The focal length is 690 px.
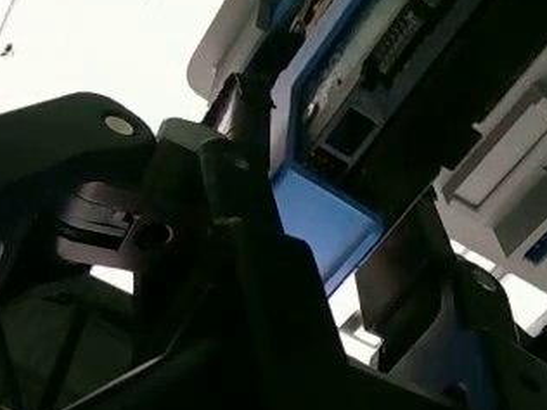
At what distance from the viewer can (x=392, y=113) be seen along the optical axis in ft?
0.378

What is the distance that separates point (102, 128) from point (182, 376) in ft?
0.139

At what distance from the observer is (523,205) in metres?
0.289

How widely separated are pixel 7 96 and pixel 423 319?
22.2 cm

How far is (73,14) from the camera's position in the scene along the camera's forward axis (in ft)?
0.871

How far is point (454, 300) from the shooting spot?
11.3 centimetres

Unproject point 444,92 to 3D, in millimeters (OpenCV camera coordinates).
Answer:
(28, -19, 113)

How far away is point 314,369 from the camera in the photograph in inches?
2.96

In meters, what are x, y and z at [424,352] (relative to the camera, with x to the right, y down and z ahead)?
(0.025, 0.024, 0.113)

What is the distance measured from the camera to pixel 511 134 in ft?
0.888

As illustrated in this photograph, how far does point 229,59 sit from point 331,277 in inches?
5.86

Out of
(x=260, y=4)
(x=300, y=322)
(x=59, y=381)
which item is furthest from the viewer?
(x=59, y=381)

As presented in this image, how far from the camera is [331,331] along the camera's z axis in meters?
0.082

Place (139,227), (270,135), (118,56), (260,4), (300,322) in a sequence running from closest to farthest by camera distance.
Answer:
(300,322) < (139,227) < (270,135) < (260,4) < (118,56)

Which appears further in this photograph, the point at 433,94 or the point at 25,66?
the point at 25,66

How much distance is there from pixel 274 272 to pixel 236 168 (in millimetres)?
29

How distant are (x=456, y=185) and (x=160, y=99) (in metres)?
0.127

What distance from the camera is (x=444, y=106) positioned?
4.50 inches

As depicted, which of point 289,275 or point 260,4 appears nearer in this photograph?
point 289,275

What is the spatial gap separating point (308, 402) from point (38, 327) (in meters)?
1.401

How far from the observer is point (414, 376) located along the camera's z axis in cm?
11.2

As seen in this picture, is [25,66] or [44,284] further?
[25,66]

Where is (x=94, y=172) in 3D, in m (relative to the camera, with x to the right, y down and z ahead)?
(-0.025, -0.005, 0.097)
